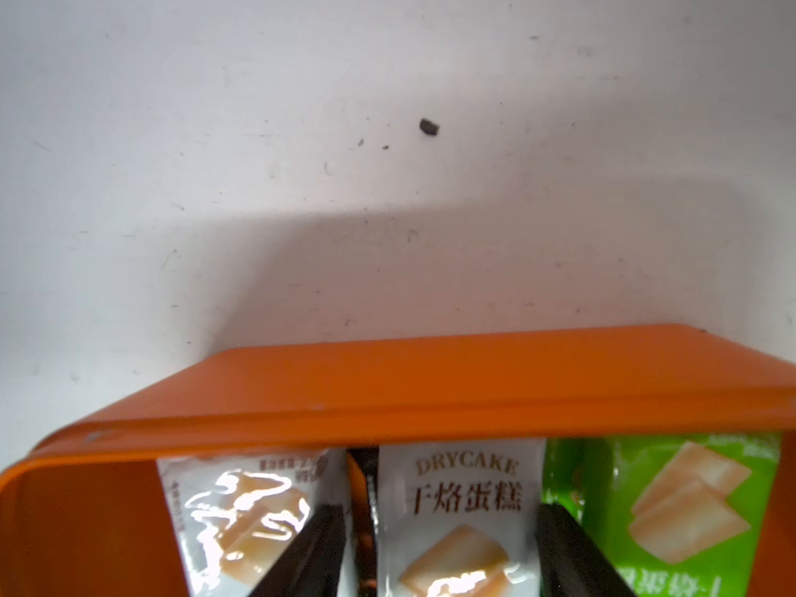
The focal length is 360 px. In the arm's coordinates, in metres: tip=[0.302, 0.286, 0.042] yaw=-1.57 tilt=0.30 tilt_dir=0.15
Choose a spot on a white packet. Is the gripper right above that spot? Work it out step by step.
White packet: pixel (458, 491)
Spot straight below the gripper: (437, 523)
Error right in the picture ≈ 0.005 m
Error up in the picture ≈ 0.008 m
Picture right, in the arm's axes = (cos(yaw), sin(yaw)) = (cos(-1.57), sin(-1.57)) = (0.001, -1.000)
Picture up, in the arm's axes = (-sin(yaw), cos(yaw)) = (1.000, 0.001)
Move = error right × picture right + error up × picture up = 0.005 × (0.001, -1.000) + 0.008 × (1.000, 0.001) = (0.008, -0.005) m
New position = tip + move = (0.302, 0.286) + (0.008, -0.005) = (0.310, 0.281) m
Length of the move = √(0.008² + (-0.005)²) = 0.009 m
Lined up (within 0.02 m)? 0.009 < 0.02, so yes
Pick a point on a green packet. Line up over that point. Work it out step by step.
Green packet: pixel (676, 493)
Spot straight below the gripper: (437, 523)
Error right in the picture ≈ 0.061 m
Error up in the picture ≈ 0.009 m
Picture right, in the arm's axes = (cos(yaw), sin(yaw)) = (cos(-1.57), sin(-1.57)) = (0.001, -1.000)
Picture up, in the arm's axes = (-sin(yaw), cos(yaw)) = (1.000, 0.001)
Move = error right × picture right + error up × picture up = 0.061 × (0.001, -1.000) + 0.009 × (1.000, 0.001) = (0.009, -0.061) m
New position = tip + move = (0.302, 0.286) + (0.009, -0.061) = (0.311, 0.225) m
Length of the move = √(0.009² + (-0.061)²) = 0.062 m
Lined up before moving (within 0.02 m)? 0.062 ≥ 0.02, so no
